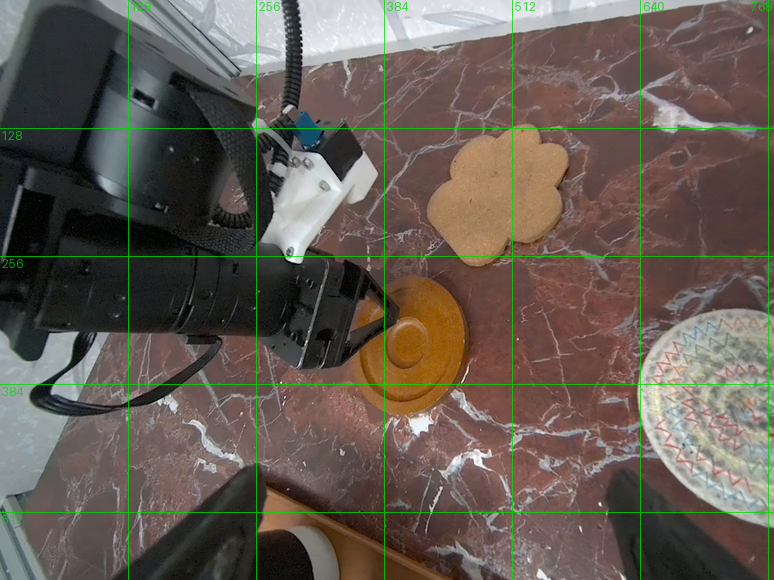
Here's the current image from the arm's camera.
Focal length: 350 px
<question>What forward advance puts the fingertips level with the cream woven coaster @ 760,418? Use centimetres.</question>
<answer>The forward distance from the fingertips along the gripper's axis to the cream woven coaster @ 760,418 is 7.5 centimetres.</answer>
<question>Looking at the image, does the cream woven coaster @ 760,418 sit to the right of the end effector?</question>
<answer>yes</answer>
